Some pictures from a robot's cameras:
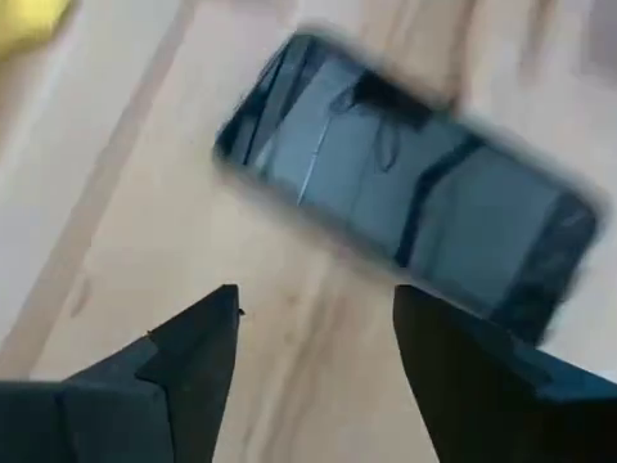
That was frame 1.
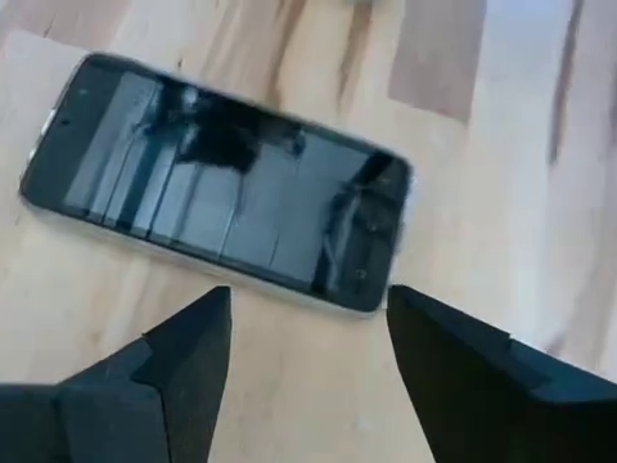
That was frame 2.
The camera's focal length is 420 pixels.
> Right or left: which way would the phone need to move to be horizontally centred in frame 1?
left
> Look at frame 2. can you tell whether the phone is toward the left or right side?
left
